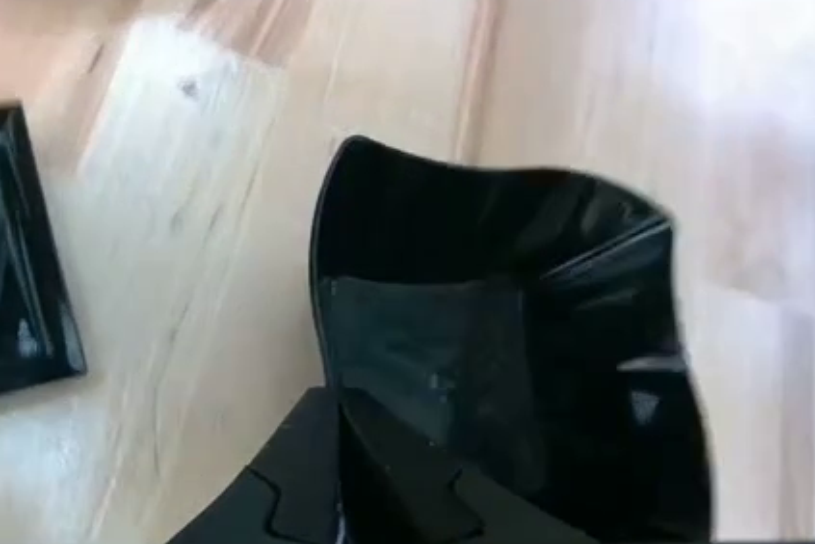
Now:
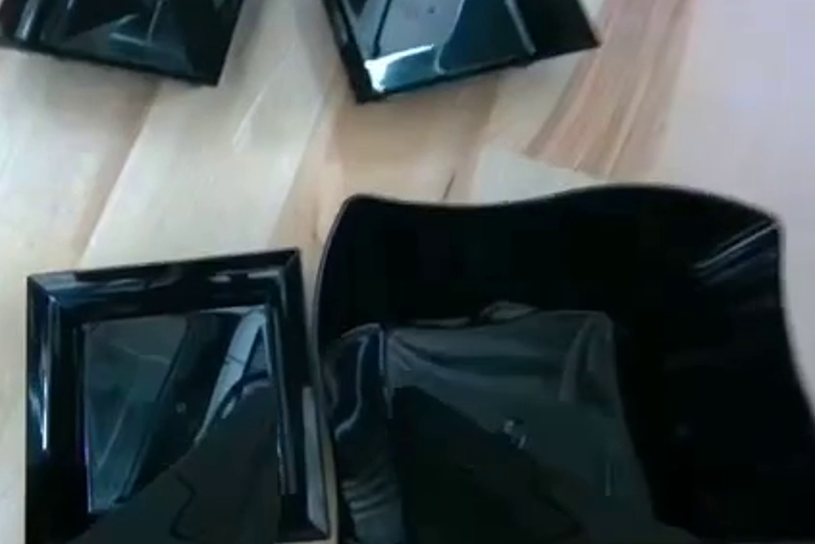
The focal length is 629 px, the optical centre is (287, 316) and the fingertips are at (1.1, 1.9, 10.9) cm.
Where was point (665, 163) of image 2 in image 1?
[308, 44]
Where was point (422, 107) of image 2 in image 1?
out of view
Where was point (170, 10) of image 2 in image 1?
out of view
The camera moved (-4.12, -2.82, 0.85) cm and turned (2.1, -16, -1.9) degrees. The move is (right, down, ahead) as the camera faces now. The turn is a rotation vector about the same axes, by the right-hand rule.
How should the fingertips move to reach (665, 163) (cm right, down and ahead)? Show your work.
Same point in image 1: (308, 44)
Lens distortion: small
With the camera's turn undone = (308, 44) rotated by (-2.1, 16, 1.9) degrees = (498, 62)
Disparity in x = 498 − 665 = -167 px
Pixels from centre = 498 − 287 = 211 px
Depth = (focal length × move right − pixels from centre × move ahead) / disparity = (629 × (-4.12) − 211 × 0.85) / (-167) = (-2591.48 − 179.35) / (-167) = -2770.83 / (-167) = 16.6 cm
Right of the camera = (x − centre x) × depth / focal length = (665 − 287) × 16.6 / 629 = 10.0 cm
Down from the camera = (y − centre y) × depth / focal length = (163 − 316) × 16.6 / 629 = -4.0 cm
From the fingertips = (right, down, depth) − fingertips = (10.0, -4.0, 16.6) − (1.1, 1.9, 10.9) = (8.9, -5.9, 5.7) cm
Between the fingers? no
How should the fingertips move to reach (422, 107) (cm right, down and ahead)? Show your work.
Same point in image 1: out of view, so can't triangulate
Depth ≈ 16.6 cm
Right of the camera = (x − centre x) × depth / focal length = (422 − 287) × 16.6 / 629 = 3.6 cm
Down from the camera = (y − centre y) × depth / focal length = (107 − 316) × 16.6 / 629 = -5.5 cm
From the fingertips = (right, down, depth) − fingertips = (3.6, -5.5, 16.6) − (1.1, 1.9, 10.9) = (2.5, -7.4, 5.7) cm
Between the fingers? no
